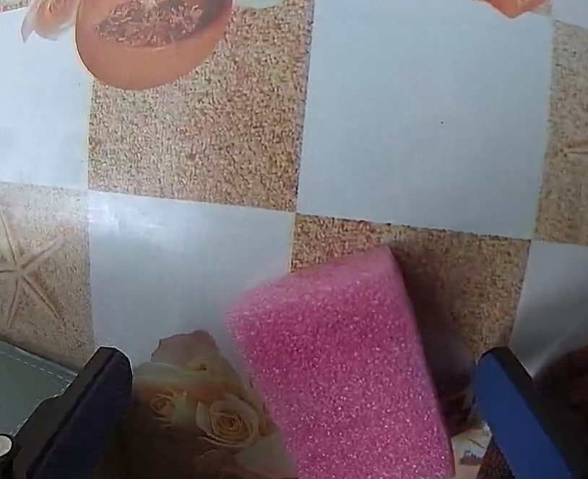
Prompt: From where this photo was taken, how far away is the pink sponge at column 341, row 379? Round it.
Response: 11 centimetres

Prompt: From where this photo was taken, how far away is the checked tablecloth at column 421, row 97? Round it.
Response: 11 centimetres

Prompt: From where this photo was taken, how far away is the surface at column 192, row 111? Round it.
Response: 13 centimetres

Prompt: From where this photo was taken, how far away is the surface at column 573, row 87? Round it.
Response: 11 centimetres

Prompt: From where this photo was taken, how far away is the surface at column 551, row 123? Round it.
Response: 11 centimetres

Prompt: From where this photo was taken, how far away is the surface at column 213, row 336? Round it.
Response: 14 centimetres

